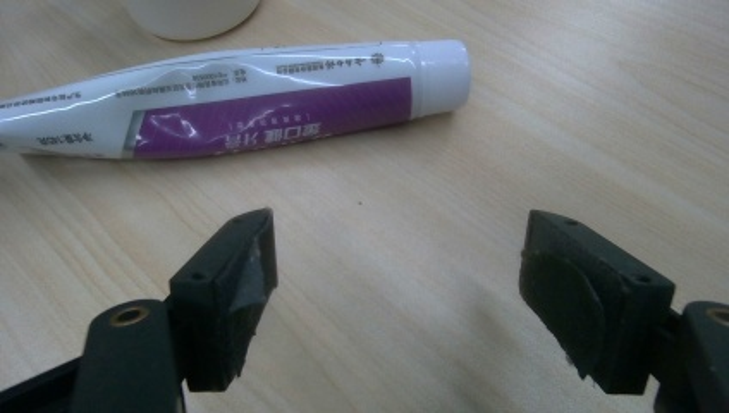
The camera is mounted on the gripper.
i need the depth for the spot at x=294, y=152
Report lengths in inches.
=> Estimated at 6.2 inches.
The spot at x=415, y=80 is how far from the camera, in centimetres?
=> Approximately 13.8 centimetres.
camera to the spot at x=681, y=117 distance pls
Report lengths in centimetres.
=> Close to 16.0 centimetres.
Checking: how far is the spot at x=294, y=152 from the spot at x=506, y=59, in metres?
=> My estimate is 0.111 metres.
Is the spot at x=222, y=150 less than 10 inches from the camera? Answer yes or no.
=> Yes.
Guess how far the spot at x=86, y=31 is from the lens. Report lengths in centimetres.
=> 19.8 centimetres.
